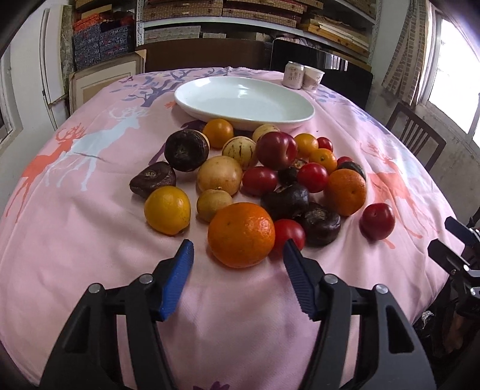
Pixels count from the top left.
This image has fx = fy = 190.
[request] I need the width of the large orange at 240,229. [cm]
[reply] 4.3 centimetres
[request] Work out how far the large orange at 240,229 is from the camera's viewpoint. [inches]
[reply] 4.3 inches
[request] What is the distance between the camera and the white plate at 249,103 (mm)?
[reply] 332 millimetres
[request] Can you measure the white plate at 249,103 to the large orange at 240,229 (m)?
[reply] 0.303 metres
